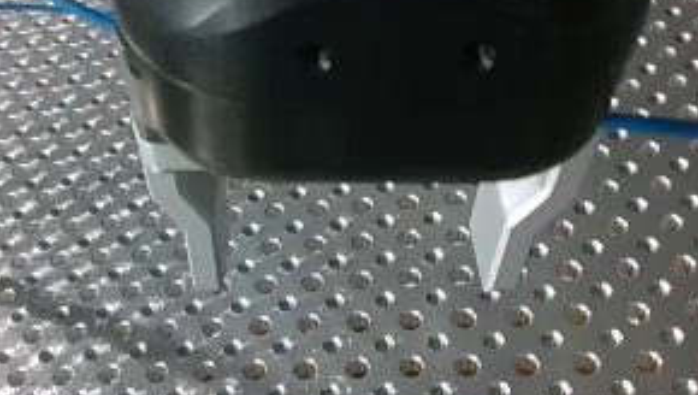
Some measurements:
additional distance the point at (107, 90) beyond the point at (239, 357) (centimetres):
12.6
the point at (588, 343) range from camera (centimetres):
26.5
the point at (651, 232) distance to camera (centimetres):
29.2
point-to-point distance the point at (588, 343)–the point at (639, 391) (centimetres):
2.3
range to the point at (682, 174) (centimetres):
30.8
